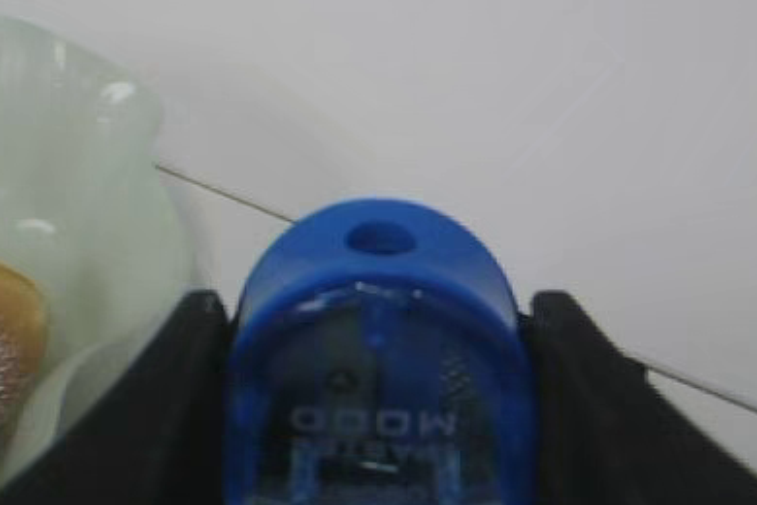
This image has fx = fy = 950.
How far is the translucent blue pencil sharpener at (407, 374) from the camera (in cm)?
10.1
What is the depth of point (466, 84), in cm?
39.1
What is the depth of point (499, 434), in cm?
10.2
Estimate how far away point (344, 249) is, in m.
0.102
